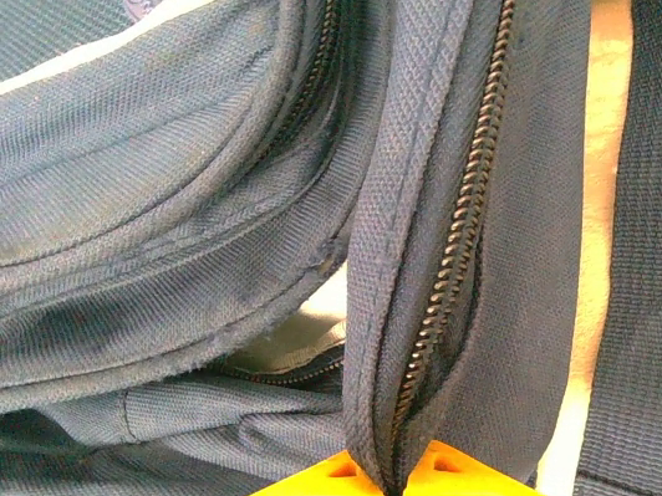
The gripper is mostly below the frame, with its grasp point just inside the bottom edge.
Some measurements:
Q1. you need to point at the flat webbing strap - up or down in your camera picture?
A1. Up.

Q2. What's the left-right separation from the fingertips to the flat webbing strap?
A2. Right: 5.9 cm.

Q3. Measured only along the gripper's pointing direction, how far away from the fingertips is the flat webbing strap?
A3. Roughly 4.3 cm.

